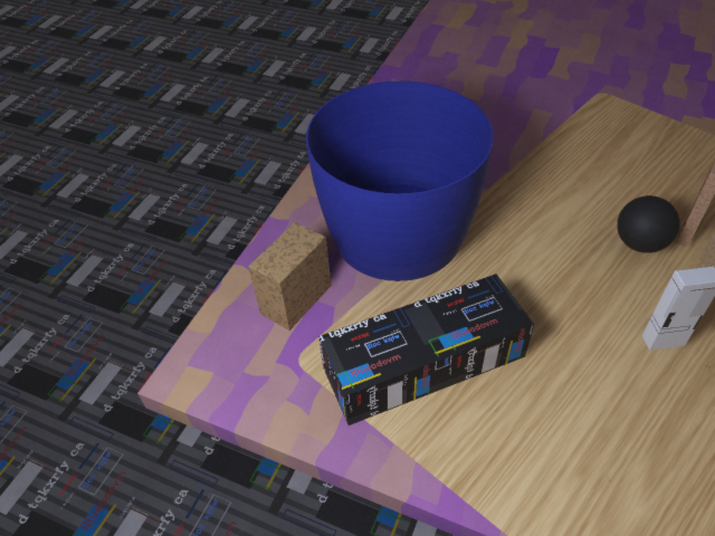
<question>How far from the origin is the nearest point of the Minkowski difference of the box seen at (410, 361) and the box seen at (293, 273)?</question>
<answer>5 cm</answer>
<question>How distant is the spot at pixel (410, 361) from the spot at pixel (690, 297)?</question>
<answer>23 cm</answer>
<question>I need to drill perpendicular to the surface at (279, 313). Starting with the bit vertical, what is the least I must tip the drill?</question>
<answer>90 degrees</answer>
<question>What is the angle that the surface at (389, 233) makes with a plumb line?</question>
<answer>6 degrees</answer>
